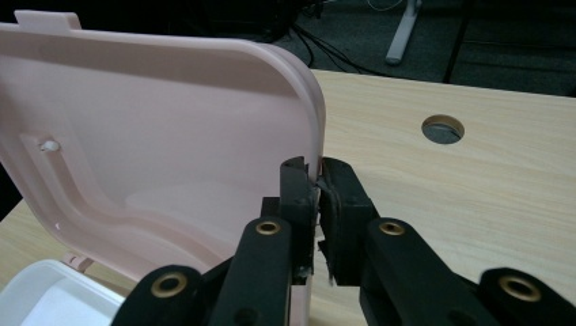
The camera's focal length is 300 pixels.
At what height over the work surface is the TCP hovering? 0.215 meters
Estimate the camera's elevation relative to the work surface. 0.311 meters
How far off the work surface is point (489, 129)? 0.000 meters
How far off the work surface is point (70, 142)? 0.184 meters
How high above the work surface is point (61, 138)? 0.187 meters
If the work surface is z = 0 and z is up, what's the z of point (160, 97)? 0.215 meters
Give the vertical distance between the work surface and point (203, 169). 0.181 meters
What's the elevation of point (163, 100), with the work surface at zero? 0.214 meters
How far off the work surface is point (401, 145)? 0.000 meters
